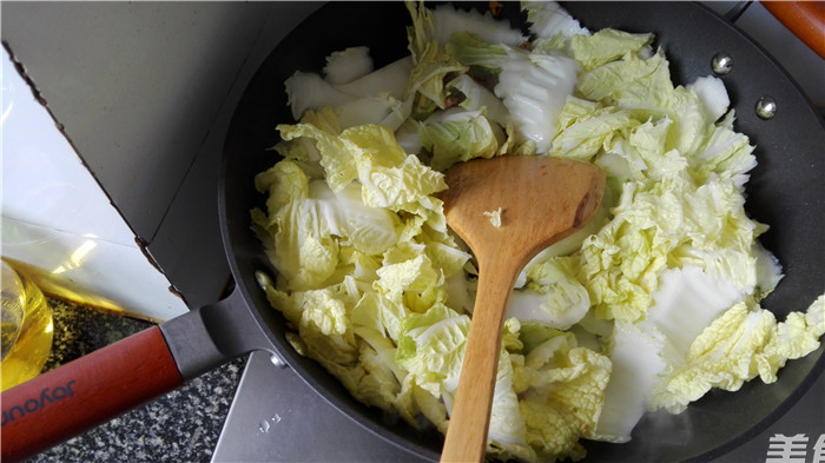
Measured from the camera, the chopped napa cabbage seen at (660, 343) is 19.6 in away.
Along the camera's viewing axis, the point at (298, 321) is 19.0 in out.
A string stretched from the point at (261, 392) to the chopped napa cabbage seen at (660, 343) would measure 8.0 in.
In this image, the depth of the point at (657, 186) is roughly 20.8 in.
